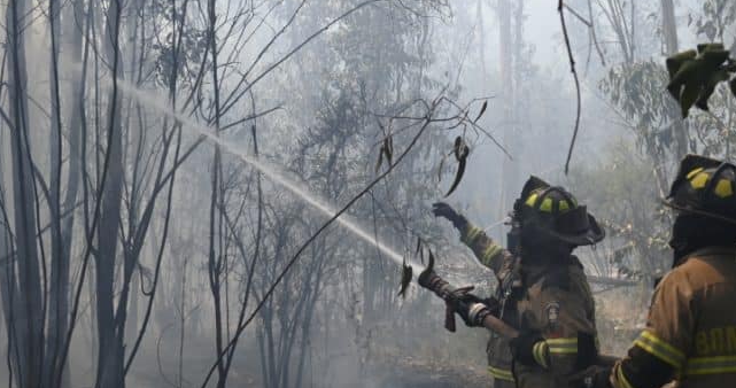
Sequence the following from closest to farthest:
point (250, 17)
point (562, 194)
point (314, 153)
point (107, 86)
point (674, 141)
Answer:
point (562, 194) → point (250, 17) → point (107, 86) → point (314, 153) → point (674, 141)

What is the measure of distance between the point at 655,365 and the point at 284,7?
957 inches

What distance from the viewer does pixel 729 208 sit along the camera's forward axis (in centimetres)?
274

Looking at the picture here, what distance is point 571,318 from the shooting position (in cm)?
350

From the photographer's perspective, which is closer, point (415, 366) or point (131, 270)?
point (131, 270)

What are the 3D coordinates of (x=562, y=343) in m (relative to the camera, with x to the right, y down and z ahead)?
(0.84, 0.66, 3.33)

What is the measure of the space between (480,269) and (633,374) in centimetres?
1070

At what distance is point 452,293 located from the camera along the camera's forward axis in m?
3.72

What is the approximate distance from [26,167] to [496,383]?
296cm

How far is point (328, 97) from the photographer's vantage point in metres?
10.4

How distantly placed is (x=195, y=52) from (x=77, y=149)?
2096mm

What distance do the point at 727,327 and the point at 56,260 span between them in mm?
3064

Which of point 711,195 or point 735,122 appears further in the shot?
point 735,122

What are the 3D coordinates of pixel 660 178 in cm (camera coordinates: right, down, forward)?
(411, -21, 1090)

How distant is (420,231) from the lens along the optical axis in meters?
10.8

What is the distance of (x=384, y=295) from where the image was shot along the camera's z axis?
11491 millimetres

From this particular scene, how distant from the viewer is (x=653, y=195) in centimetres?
1479

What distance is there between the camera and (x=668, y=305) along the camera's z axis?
2648 millimetres

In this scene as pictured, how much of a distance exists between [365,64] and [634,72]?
5.35 m

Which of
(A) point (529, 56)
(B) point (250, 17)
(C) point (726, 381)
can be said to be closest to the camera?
(C) point (726, 381)

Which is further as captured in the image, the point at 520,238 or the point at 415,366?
the point at 415,366

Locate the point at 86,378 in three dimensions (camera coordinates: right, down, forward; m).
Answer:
(-3.66, 2.39, 9.55)

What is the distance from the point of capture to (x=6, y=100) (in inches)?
358
